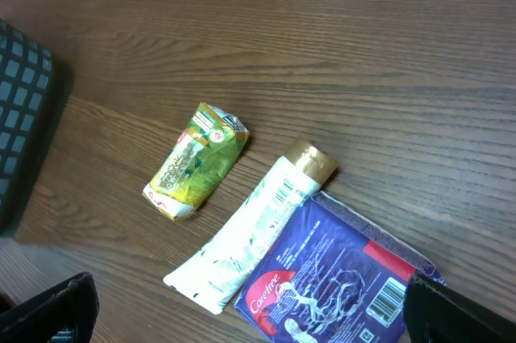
[request] Suppose the robot wants the barcode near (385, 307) to leave its view as fast as possible. Should it rotate the camera right or left?
[reply] left
[request] Would telling the robot to swing its gripper rightward in the camera frame send it toward it or away from it, with respect to the green packet near (198, 164)?
[reply] away from it
[request] Which direction would be a mistaken instruction for sliding from the green packet near (198, 164) over to the barcode in this image, left or right?
[reply] left
[request] If a robot wrongly reported which side of the white tube the purple packet near (320, 299) is on, what did it report, left or right?
[reply] left
[request] Treating the image as a 2D array with row 0 at the bottom, is the white tube in a lower-numbered row than the green packet near (198, 164)?
[reply] yes
[request] Which way, left or right in the camera's view, would the purple packet near (320, 299) move if kicked on the side turned toward the white tube?
[reply] right
